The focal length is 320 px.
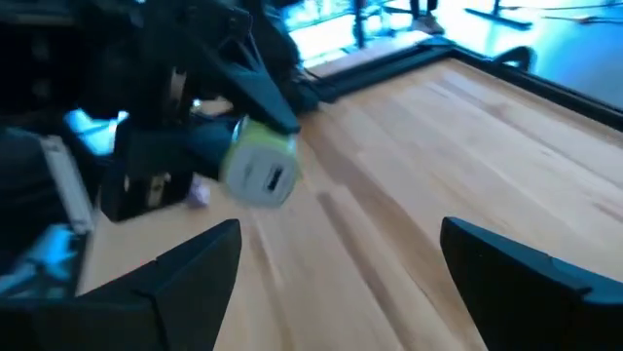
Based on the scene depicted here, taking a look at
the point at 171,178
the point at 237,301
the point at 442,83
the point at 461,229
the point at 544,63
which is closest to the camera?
the point at 461,229

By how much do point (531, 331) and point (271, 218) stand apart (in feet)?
1.217

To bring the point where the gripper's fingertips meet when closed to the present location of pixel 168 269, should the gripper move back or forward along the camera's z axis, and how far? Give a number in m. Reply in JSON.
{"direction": "back", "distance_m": 0.041}

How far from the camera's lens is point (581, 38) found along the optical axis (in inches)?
99.25

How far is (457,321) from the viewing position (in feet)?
0.944

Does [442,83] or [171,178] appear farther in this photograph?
[442,83]

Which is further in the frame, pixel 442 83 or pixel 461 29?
pixel 461 29

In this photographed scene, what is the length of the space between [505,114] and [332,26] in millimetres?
3219

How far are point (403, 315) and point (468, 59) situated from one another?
21.71 inches

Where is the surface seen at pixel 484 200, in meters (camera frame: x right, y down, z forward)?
(0.203, 0.031, 0.384)

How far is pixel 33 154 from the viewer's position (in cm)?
55.7

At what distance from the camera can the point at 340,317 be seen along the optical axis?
30.9 cm

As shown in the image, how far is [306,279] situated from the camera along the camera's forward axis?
348 mm

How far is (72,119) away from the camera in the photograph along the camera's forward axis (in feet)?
1.622

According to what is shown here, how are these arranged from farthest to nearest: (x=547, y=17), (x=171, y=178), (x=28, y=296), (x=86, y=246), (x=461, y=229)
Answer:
(x=547, y=17) → (x=28, y=296) → (x=86, y=246) → (x=171, y=178) → (x=461, y=229)

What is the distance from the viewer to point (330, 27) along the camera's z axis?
3.362m

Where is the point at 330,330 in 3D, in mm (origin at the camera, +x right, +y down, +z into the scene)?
(12, 149, 302)

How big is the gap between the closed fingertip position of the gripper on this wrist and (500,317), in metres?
0.050

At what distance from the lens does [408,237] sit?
36.4cm

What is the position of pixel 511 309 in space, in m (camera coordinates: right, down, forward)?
(0.046, 0.032, 0.075)

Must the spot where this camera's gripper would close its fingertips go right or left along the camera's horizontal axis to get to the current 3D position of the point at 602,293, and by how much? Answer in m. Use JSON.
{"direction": "right", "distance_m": 0.043}

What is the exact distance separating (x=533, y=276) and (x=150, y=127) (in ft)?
0.588

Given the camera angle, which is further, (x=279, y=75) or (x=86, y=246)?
(x=279, y=75)

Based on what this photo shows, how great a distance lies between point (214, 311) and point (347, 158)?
41.5 centimetres

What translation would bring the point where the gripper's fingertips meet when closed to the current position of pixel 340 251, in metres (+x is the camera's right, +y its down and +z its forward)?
(0.015, 0.070, 0.258)

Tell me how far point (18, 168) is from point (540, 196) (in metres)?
0.809

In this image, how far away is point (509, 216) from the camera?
0.360 meters
